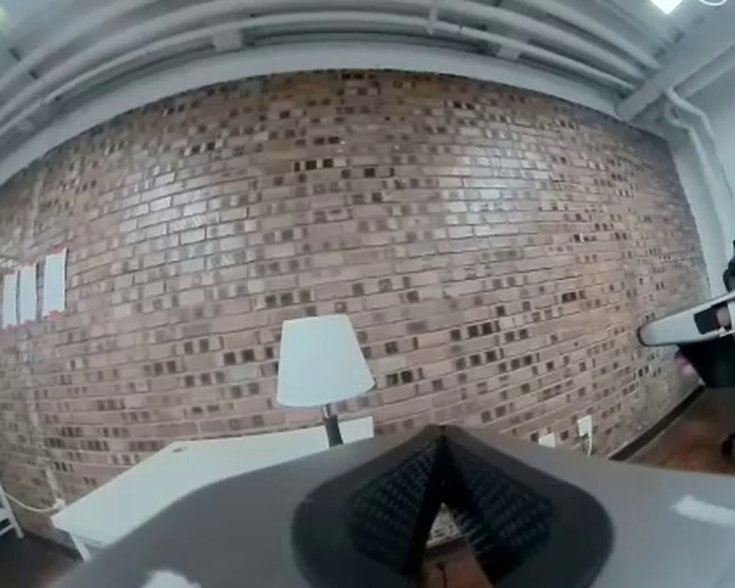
point (492, 231) z-depth ... 1.062 meters.
Euclidean distance point (352, 356) to point (541, 93) ... 1.942 meters.
range to point (601, 181) ... 1.141 meters.
point (352, 356) depth ... 0.564 meters.
viewer distance to point (541, 93) ... 1.214 meters.
